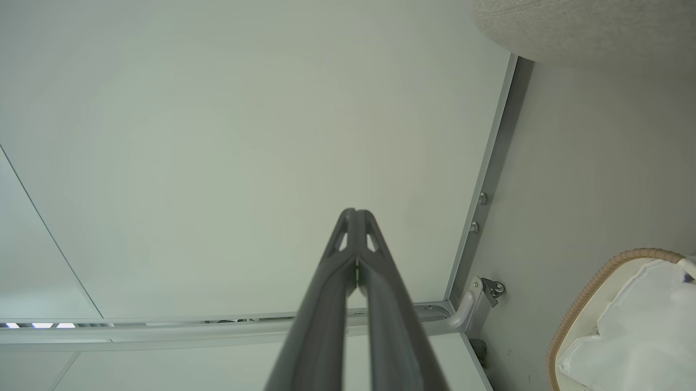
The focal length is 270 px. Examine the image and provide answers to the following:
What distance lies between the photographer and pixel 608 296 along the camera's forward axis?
33.6 cm

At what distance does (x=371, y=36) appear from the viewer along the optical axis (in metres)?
0.541

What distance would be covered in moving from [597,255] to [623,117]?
0.243m

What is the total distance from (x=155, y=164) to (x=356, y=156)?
475 mm

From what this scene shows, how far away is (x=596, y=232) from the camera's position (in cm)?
46.9

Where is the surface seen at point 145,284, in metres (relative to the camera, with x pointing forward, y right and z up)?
(0.775, -0.600, -0.269)

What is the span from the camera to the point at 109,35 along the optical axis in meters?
0.487

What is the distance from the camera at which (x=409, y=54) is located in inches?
22.13

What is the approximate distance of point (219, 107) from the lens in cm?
57.3

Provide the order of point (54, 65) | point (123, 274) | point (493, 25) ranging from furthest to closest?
point (123, 274), point (54, 65), point (493, 25)

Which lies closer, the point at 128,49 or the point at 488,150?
the point at 128,49

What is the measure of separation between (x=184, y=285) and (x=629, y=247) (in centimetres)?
104.2

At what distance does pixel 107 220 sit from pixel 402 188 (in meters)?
0.767

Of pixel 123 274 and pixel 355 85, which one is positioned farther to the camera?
pixel 123 274

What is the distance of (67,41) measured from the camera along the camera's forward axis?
480 mm

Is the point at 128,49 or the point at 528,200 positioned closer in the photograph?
the point at 128,49

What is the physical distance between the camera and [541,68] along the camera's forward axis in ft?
1.915

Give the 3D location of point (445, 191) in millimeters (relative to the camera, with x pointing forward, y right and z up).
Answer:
(728, 266, 6)

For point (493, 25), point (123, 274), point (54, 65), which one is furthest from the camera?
point (123, 274)

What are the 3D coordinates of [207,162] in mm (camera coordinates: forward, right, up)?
(624, -330, 76)

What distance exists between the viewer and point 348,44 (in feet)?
1.790

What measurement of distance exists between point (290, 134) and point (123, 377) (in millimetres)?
792

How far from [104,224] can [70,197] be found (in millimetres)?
95
